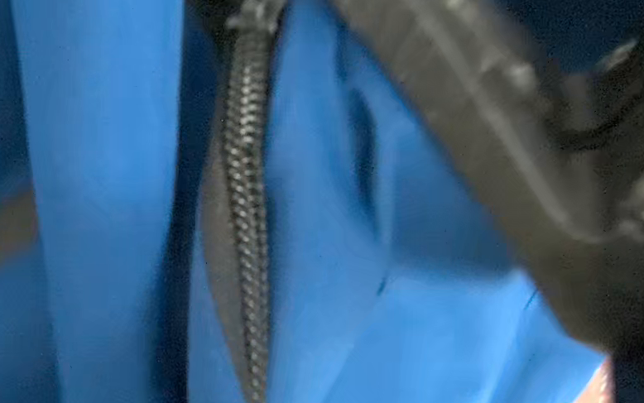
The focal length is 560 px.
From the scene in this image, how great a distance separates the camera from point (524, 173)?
0.082 metres

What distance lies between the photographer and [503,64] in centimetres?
8.8

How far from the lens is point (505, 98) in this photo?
85mm

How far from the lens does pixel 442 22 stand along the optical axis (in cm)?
7.9

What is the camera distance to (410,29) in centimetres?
7.8

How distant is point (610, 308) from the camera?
3.34 inches

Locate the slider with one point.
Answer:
(255, 11)

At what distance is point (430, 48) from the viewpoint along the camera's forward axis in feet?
0.258
